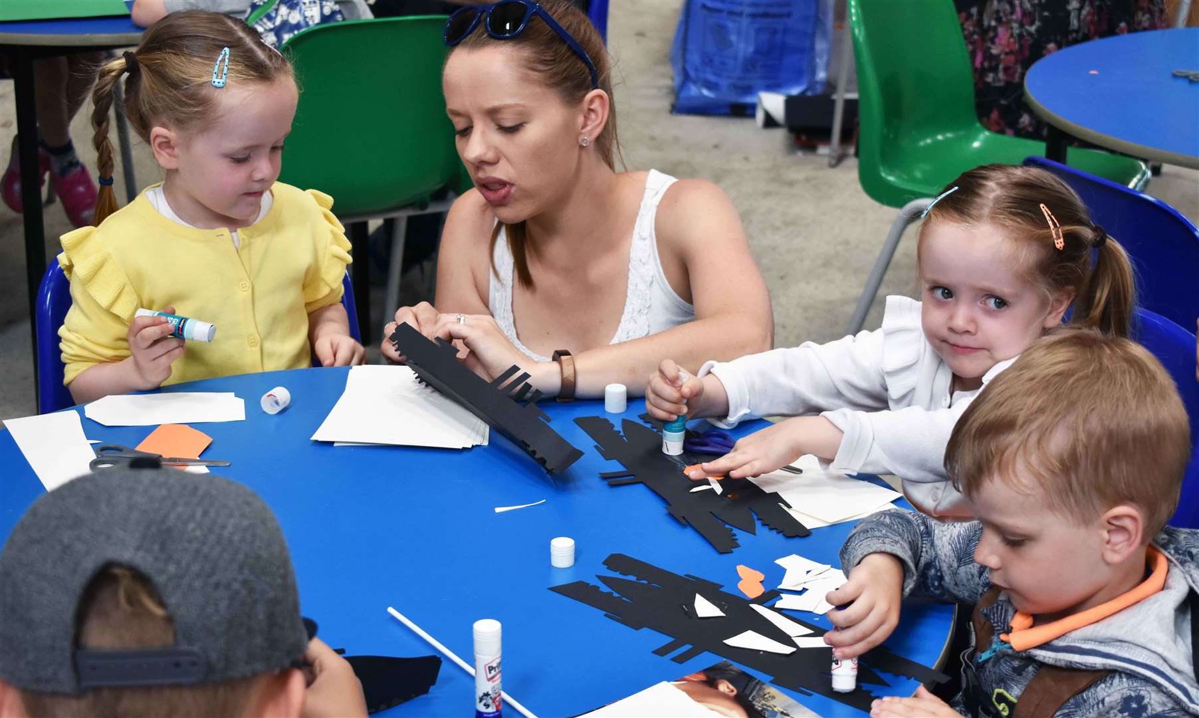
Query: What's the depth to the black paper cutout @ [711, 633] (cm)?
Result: The black paper cutout @ [711, 633] is at a depth of 159.2 cm.
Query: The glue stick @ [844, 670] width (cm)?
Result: The span of the glue stick @ [844, 670] from edge to edge is 2.0 cm.
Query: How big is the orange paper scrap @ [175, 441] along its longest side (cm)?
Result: The span of the orange paper scrap @ [175, 441] along its longest direction is 7.7 cm.
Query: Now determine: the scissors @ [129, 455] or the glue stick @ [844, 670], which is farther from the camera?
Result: Looking at the scissors @ [129, 455] and the glue stick @ [844, 670], the one further back is the scissors.
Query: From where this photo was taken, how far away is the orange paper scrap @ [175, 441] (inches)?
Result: The camera is separated from the orange paper scrap @ [175, 441] by 74.3 in.
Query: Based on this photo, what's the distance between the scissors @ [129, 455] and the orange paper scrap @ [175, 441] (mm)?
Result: From the scissors @ [129, 455] to the orange paper scrap @ [175, 441] it is 76 mm.
